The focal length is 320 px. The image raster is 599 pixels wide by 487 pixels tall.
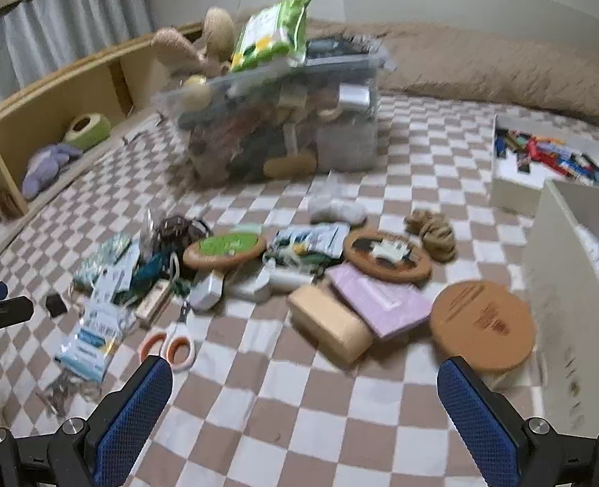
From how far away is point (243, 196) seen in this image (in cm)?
51.0

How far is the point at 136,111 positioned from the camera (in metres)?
1.095

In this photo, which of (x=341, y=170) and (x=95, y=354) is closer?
(x=95, y=354)

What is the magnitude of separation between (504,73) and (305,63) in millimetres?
642

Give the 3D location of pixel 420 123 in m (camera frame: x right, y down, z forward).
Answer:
(0.262, -0.268, 0.626)

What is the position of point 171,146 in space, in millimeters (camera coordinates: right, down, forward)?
(-320, -248, 725)

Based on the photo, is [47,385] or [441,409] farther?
[47,385]

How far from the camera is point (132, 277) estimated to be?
0.360m

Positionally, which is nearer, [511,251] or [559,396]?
[559,396]

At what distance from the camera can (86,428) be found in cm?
5.9

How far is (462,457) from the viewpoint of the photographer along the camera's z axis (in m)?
0.167

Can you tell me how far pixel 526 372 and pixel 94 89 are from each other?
135.9 cm

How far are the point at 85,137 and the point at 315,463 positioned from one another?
1.007m

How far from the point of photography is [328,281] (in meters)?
0.312

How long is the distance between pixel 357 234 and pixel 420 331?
0.422 feet

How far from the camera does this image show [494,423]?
0.062 m

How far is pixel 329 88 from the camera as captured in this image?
42.8 cm
